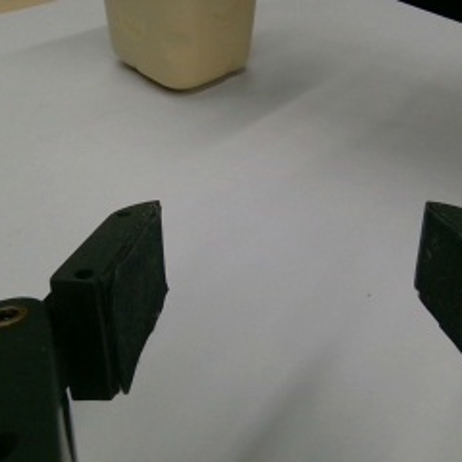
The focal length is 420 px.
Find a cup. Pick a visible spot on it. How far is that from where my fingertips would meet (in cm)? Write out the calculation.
Where the fingertips would meet: at (284, 213), depth ≈ 10.8 cm
Cup: at (179, 37), depth ≈ 25.5 cm
Forward = object depth − fingertip depth = 25.5 − 10.8 = 14.7 cm
Right of the fingertips ≈ -5.7 cm
Down from the fingertips ≈ -11.4 cm
Distance = √(forward² + right² + down²) = √(14.7² + (-5.7)² + (-11.4)²) = 19.5 cm
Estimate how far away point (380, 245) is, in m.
0.212
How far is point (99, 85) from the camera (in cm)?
28.5
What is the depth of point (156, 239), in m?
0.098
